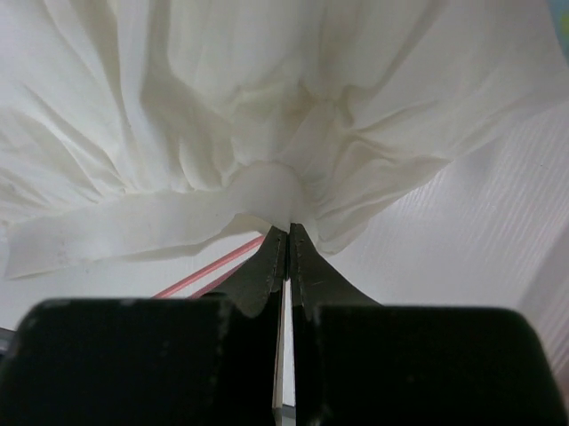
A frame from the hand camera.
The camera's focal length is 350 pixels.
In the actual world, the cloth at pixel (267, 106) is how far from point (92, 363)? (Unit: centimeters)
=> roughly 16.3 cm
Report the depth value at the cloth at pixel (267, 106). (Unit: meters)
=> It's about 0.181 m away.
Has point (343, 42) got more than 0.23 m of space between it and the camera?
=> Nope.
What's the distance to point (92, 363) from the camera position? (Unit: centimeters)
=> The depth is 3.4 cm.
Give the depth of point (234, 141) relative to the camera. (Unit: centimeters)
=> 19.0 cm, roughly.
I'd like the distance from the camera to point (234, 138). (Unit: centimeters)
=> That's 18.9 cm.
